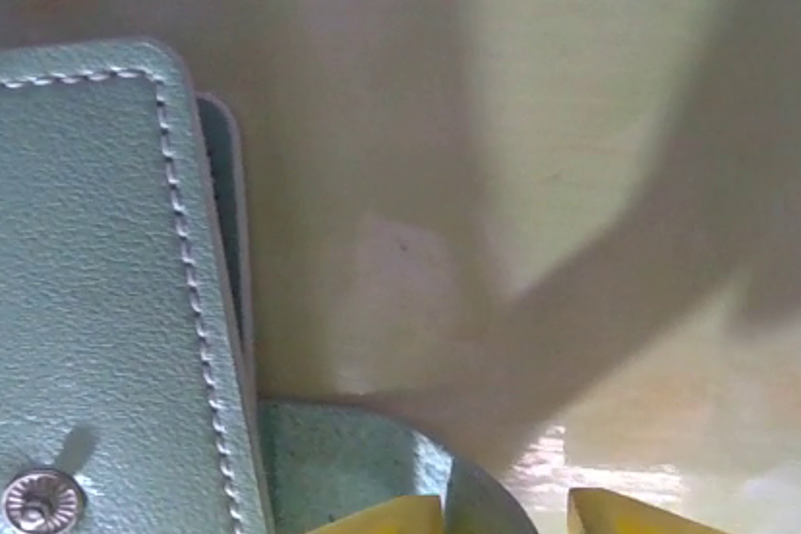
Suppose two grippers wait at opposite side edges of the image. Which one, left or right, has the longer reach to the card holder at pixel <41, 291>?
right
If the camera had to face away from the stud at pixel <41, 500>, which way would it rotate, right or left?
right
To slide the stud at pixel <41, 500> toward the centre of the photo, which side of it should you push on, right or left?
left
